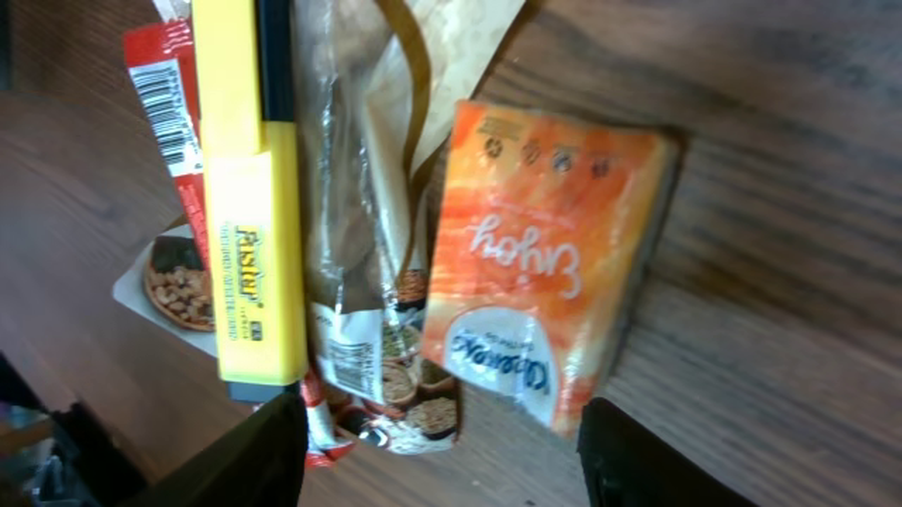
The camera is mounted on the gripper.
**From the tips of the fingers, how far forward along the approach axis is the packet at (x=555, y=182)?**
Looks like 28 millimetres.

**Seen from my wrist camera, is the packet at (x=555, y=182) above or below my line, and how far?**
43 millimetres up relative to the gripper axis.

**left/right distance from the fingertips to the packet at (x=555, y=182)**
24 millimetres to the right, roughly.

